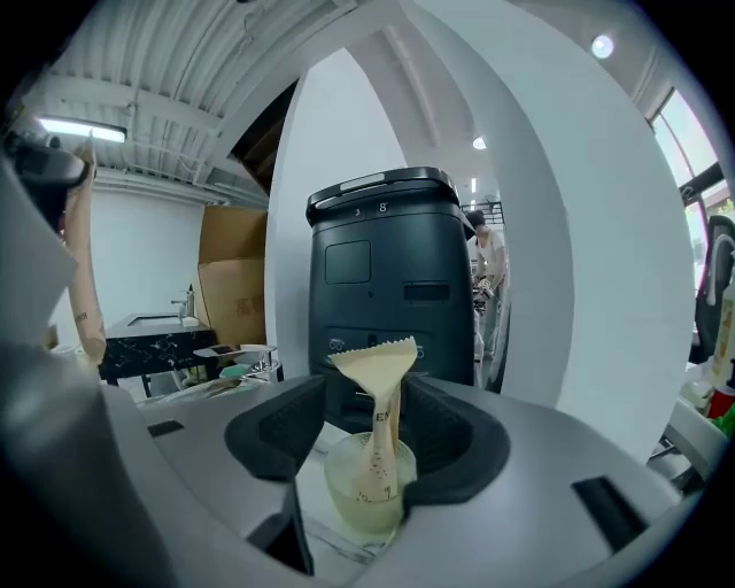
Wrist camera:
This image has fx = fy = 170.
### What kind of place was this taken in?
An indoor room with white walls

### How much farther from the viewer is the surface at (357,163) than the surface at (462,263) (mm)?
728 millimeters

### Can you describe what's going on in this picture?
A gripper with dark jaws is at a translucent cup that has a pale, paper-like piece with a flared, zigzag-edged top sticking out of it. A big dark case-like object stands behind it against white walls. A person is visible in the background to the right, and there's a sink and a cardboard box on the left.

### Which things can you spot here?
I can see a translucent cup, a pale paper-like piece, a large dark case-like object, a cardboard box, a sink with a faucet, a ceiling light and a person.

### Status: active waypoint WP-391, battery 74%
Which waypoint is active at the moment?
The active waypoint is WP-391.

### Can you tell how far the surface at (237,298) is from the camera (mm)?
711 millimeters

